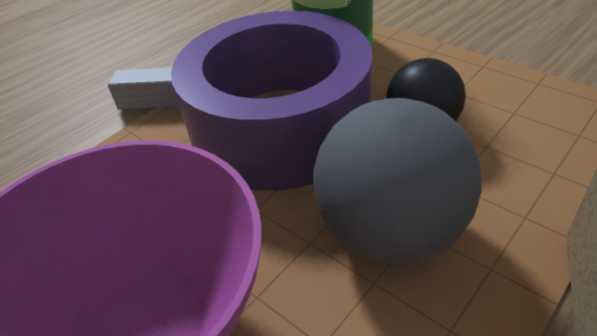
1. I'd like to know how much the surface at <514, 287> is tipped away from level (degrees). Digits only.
0
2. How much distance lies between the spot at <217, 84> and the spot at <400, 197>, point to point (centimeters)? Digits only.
16
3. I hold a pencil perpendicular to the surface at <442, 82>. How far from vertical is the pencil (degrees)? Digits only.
37
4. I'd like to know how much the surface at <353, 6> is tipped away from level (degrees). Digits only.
90
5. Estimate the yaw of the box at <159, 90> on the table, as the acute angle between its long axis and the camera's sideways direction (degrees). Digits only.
3
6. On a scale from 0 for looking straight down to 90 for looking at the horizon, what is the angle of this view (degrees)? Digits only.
47
